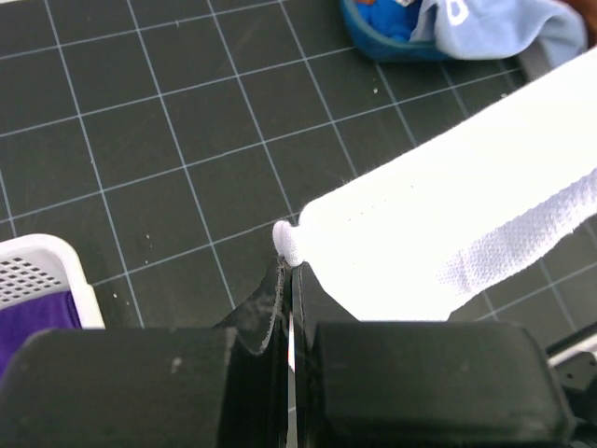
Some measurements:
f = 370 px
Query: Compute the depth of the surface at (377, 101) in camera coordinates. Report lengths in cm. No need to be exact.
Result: It's roughly 54 cm from the lens.
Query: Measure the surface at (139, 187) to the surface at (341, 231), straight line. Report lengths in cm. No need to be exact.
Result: I get 38 cm.
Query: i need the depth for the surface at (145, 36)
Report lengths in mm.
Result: Around 508 mm.
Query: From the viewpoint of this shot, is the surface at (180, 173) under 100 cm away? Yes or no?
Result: yes
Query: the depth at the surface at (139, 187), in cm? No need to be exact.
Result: Its depth is about 46 cm.
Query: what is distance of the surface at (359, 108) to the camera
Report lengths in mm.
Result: Maybe 532 mm.
